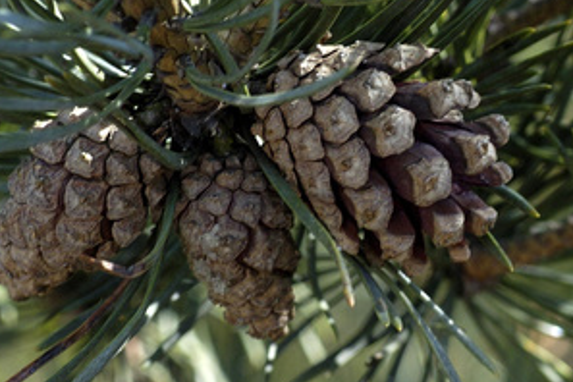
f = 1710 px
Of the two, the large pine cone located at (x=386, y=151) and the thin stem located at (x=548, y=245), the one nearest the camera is the large pine cone.
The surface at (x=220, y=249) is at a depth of 308 mm.
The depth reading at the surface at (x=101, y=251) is 318 mm.
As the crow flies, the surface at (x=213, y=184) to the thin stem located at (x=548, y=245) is 87 mm.
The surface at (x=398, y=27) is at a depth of 325 mm.
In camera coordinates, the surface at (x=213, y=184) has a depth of 313 mm.
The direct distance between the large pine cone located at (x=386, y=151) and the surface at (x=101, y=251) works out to 60 mm.
